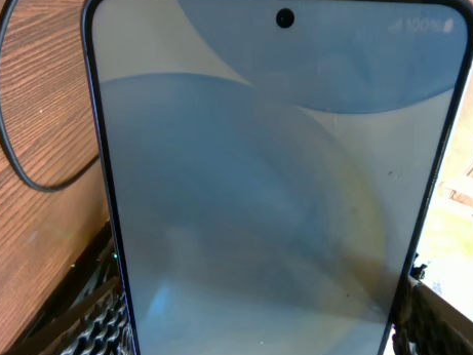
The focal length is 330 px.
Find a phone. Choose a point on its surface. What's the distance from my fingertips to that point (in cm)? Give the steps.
Where the fingertips would meet: pixel (246, 296), depth: about 9.5 cm
Phone: pixel (276, 96), depth: about 7.0 cm
Ahead = object depth - fingertip depth = 7.0 - 9.5 = -2.5 cm
Right of the fingertips: about 0.7 cm
Down from the fingertips: about -5.1 cm
Straight-line distance = sqrt(ahead^2 + right^2 + down^2) = sqrt((-2.5)^2 + 0.7^2 + (-5.1)^2) = 5.7 cm
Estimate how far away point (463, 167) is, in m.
0.905
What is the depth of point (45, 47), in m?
0.234
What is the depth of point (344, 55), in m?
0.066
